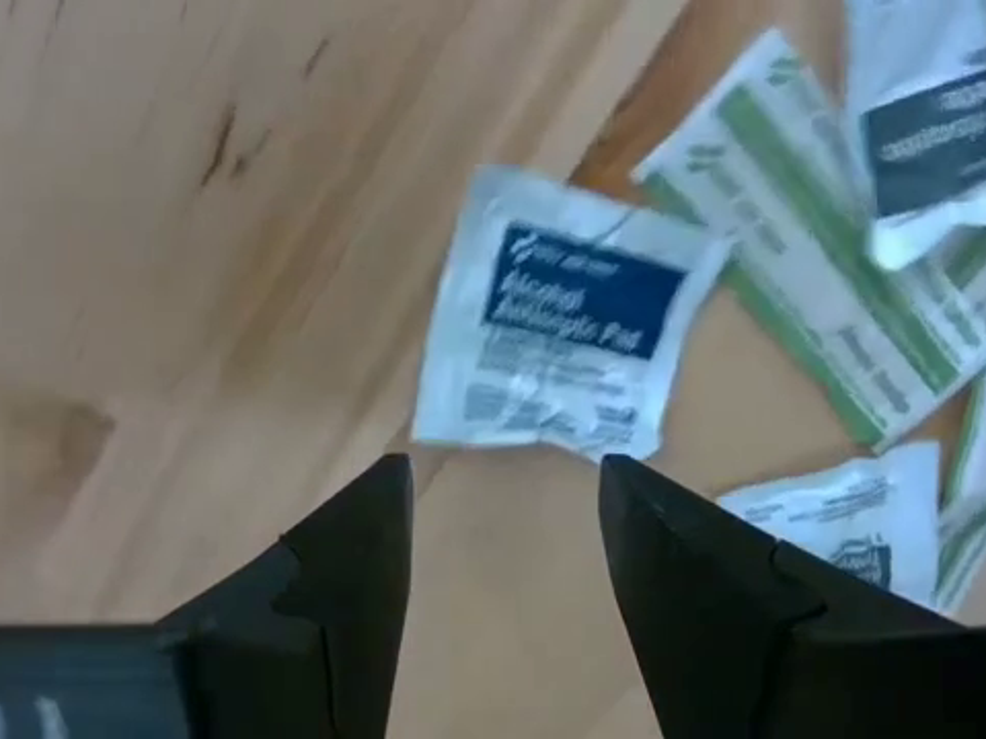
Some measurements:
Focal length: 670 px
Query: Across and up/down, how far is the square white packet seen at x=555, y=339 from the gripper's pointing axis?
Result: right: 8 mm, then up: 20 mm
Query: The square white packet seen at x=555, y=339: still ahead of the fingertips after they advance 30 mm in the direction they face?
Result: no
